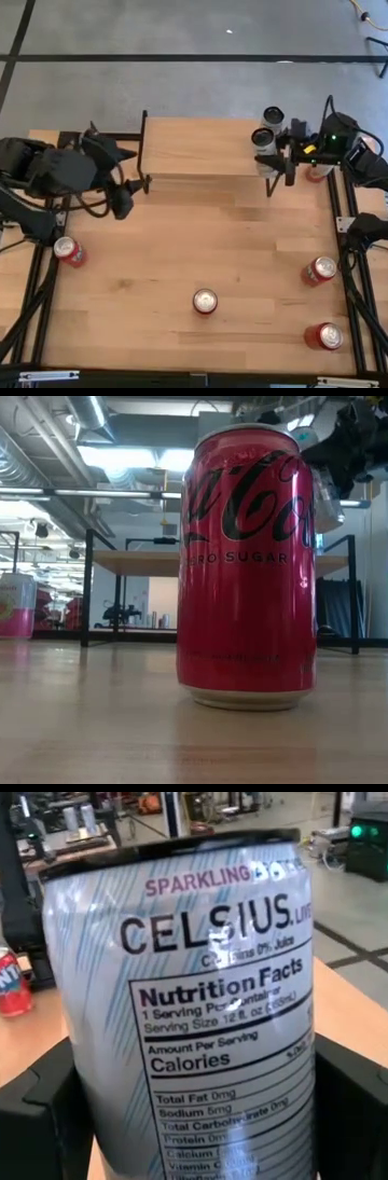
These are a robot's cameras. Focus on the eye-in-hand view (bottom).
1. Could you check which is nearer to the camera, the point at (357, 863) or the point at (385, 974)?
point at (385, 974)
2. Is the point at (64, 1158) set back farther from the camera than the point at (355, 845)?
no
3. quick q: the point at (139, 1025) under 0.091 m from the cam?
yes
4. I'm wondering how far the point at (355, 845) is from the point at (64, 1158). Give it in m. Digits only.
3.75
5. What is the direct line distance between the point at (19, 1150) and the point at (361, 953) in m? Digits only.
2.46
